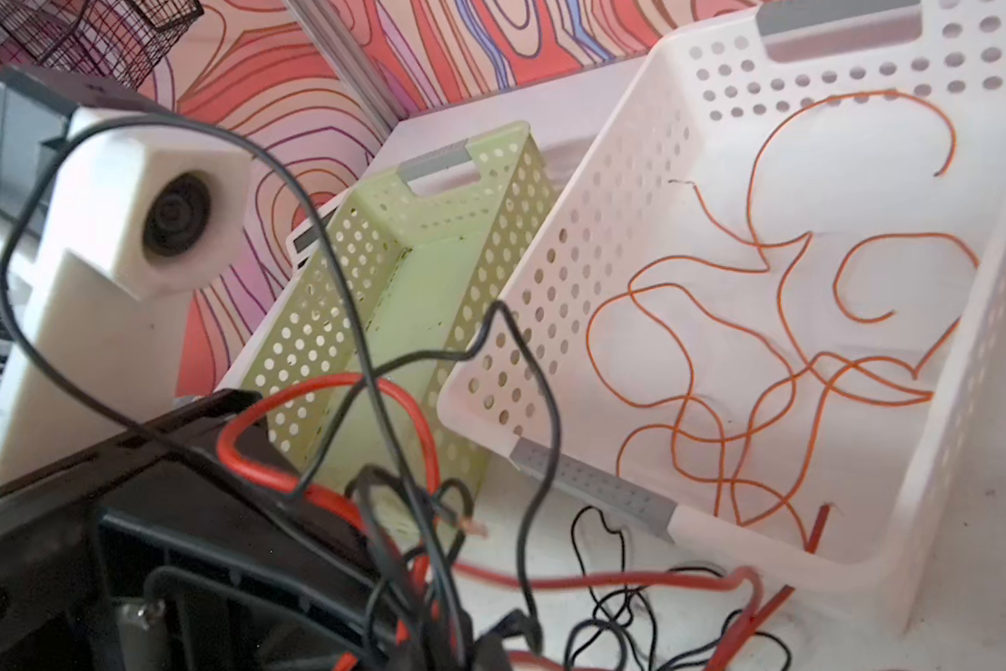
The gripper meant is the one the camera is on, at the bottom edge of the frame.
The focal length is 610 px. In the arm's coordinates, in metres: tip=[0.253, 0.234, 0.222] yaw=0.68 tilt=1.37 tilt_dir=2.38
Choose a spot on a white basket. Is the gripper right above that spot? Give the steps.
White basket: at (846, 171)
Going straight down, the gripper lands at: (432, 670)
Error right in the picture ≈ 0.165 m
Error up in the picture ≈ 0.282 m
Picture right, in the arm's axes = (cos(yaw), sin(yaw)) = (cos(0.68), sin(0.68)) = (0.778, 0.629)
Picture up, in the arm's axes = (-sin(yaw), cos(yaw)) = (-0.629, 0.778)
Move = error right × picture right + error up × picture up = 0.165 × (0.778, 0.629) + 0.282 × (-0.629, 0.778) = (-0.049, 0.323) m
Goal = tip + move = (0.253, 0.234) + (-0.049, 0.323) = (0.204, 0.557) m
Length of the move = √((-0.049)² + 0.323²) = 0.327 m
Lined up (within 0.02 m)? 0.327 ≥ 0.02, so no
